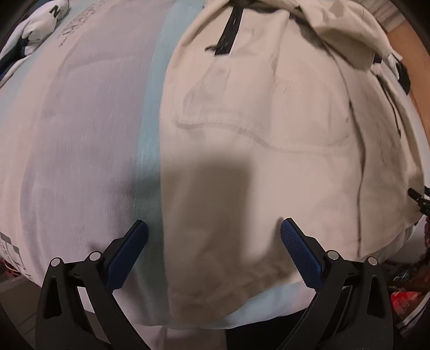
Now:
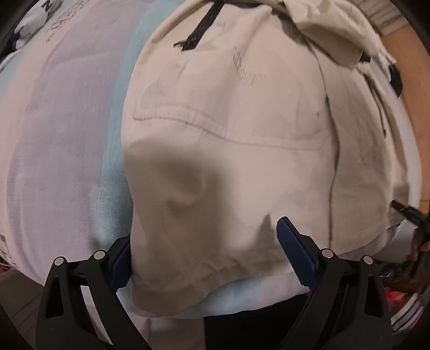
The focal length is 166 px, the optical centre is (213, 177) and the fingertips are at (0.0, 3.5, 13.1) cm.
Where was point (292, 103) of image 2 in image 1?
[323, 109]
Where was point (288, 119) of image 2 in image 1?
[322, 126]
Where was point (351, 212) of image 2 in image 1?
[375, 213]
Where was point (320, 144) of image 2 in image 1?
[348, 148]
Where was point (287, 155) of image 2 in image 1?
[321, 161]
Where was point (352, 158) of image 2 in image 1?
[374, 160]
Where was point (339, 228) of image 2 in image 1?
[366, 230]
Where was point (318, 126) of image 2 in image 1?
[347, 131]
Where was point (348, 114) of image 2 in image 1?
[369, 117]
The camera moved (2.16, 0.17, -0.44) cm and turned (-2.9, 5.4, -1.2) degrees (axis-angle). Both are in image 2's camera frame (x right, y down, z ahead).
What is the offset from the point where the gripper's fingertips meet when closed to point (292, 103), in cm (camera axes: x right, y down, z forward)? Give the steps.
In image 1: (323, 109)
Lens distortion: too large to triangulate
Depth: about 14.1 cm
Right of the camera: about 7.9 cm
Down from the camera: about -7.4 cm
Offset = (right, down, depth) - fingertips = (7.9, -7.4, 14.1) - (0.0, 3.5, 13.1) = (7.9, -10.9, 1.0) cm
Is that point where the fingertips would close? no
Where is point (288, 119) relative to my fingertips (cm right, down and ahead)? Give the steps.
In image 1: (322, 126)
Lens distortion: too large to triangulate
Depth: about 13.9 cm
Right of the camera: about 7.1 cm
Down from the camera: about -5.5 cm
Offset = (right, down, depth) - fingertips = (7.1, -5.5, 13.9) - (0.0, 3.5, 13.1) = (7.1, -9.0, 0.8) cm
Is that point where the fingertips would close? no
